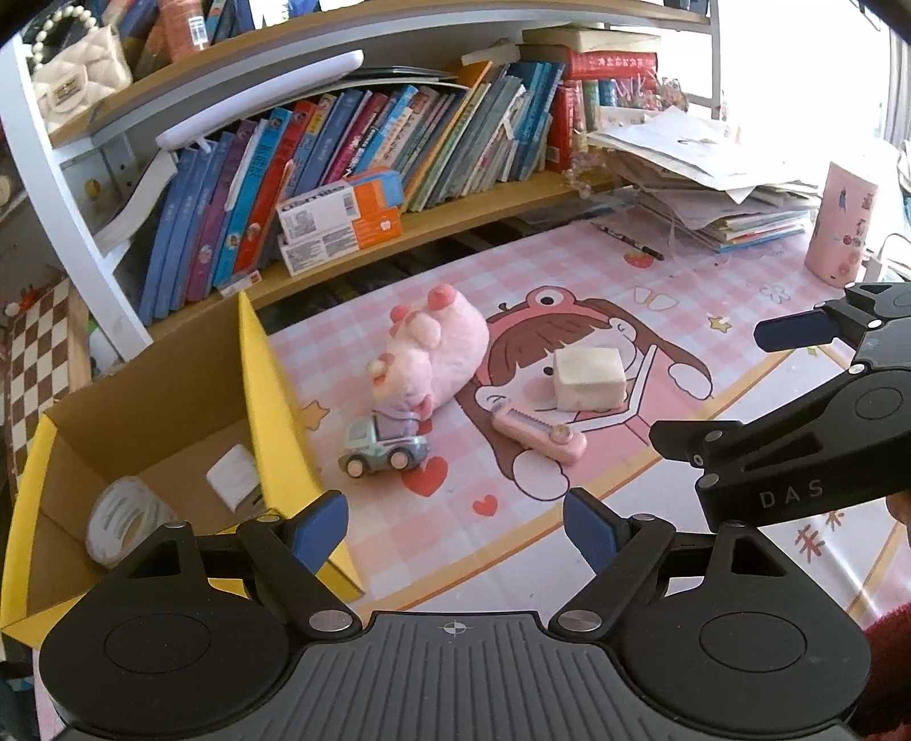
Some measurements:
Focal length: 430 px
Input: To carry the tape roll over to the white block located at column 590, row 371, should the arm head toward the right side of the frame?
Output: yes
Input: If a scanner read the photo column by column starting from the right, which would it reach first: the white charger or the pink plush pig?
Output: the pink plush pig
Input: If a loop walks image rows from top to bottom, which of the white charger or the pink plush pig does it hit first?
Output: the pink plush pig
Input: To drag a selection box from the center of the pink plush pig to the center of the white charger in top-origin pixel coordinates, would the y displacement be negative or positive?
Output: positive
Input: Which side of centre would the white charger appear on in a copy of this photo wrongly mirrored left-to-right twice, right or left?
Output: left
